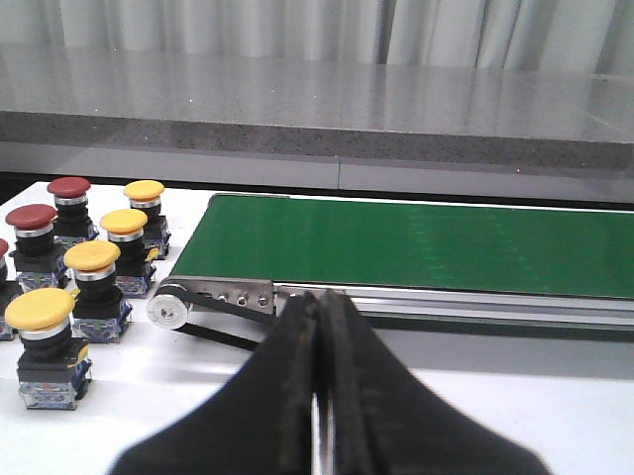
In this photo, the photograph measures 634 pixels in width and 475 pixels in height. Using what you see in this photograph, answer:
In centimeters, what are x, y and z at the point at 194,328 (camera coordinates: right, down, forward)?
(-8.6, 7.7, 34.0)

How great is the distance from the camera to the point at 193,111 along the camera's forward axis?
0.681 m

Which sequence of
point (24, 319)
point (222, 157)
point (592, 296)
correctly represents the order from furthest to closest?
point (222, 157), point (592, 296), point (24, 319)

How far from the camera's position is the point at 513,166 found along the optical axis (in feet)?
2.138

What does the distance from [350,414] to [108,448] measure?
0.296m

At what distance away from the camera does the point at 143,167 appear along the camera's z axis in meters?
0.673

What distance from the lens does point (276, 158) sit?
0.661 meters

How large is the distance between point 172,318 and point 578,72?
47.53 inches

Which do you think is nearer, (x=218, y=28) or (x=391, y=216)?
(x=391, y=216)

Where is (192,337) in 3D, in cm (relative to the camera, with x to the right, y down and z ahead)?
(-10.2, 9.8, 39.8)

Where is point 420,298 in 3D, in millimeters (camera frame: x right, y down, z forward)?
(74, 58, 353)

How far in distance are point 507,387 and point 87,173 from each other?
58.6 cm

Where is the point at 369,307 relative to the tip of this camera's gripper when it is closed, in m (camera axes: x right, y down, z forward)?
(0.038, 0.033, 0.241)

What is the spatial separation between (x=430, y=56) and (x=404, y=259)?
0.945m

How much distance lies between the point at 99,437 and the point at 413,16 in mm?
1117

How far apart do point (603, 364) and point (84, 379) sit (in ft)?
1.286

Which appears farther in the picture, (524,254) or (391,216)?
(391,216)

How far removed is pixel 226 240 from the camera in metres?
0.403

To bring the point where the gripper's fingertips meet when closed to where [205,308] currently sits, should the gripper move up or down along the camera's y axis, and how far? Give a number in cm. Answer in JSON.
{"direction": "down", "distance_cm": 2.9}

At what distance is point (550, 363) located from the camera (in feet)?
1.289

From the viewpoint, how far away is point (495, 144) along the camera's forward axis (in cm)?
63.5

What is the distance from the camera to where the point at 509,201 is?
2.240ft

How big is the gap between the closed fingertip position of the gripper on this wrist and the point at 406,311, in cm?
25.2

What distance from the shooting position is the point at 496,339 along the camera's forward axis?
1.370 ft

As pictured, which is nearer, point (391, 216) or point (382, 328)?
point (382, 328)

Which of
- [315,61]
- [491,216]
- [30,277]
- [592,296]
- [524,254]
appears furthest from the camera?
[315,61]

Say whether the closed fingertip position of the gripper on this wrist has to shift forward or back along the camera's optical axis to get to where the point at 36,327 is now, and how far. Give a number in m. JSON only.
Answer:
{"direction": "forward", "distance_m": 0.177}
